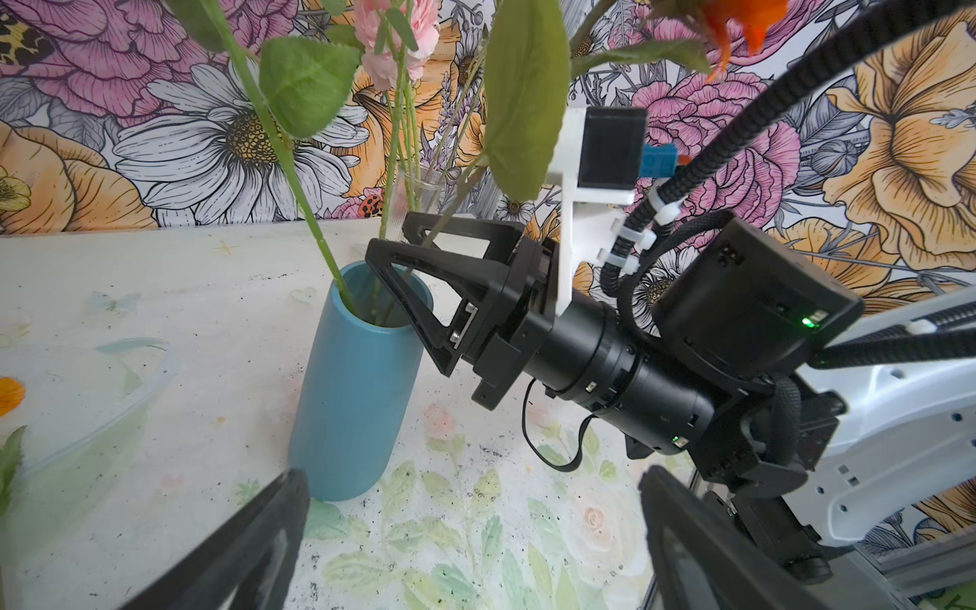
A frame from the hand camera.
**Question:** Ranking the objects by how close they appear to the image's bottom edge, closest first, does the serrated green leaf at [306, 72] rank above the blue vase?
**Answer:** no

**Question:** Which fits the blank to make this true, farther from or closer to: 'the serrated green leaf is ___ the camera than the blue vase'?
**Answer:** closer to

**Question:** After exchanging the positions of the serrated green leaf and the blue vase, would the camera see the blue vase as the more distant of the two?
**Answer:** no

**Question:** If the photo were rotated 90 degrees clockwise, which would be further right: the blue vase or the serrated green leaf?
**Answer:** the serrated green leaf

